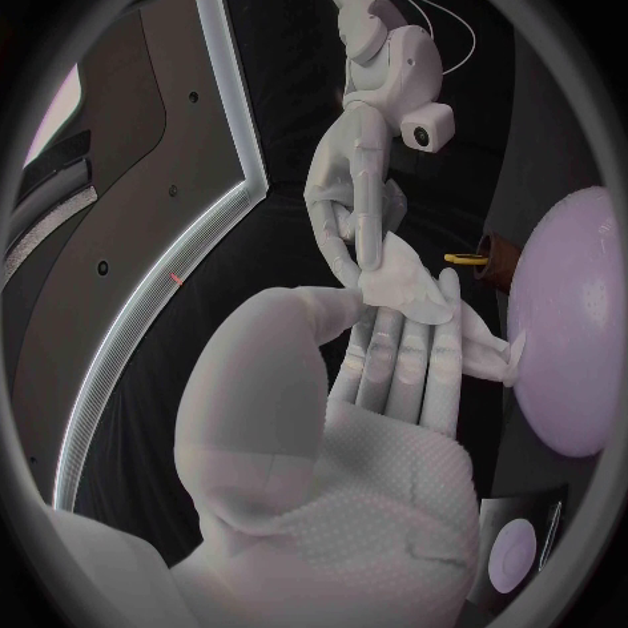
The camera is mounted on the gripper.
Q: Compute the depth of point column 229, row 278 in camera coordinates. No need to be exact.
A: 1006 mm
Q: How distant is point column 185, row 286 from point column 269, row 155? No need to be exact.
A: 1075 mm
Q: What is the depth value of point column 403, row 152? No need to be exact.
A: 838 mm
Q: Work out how far point column 273, row 216 is from the camera's viewpoint. No need to be exact.
A: 1229 mm
Q: Camera-to-point column 185, row 286 range? No need to be exact.
A: 1061 mm
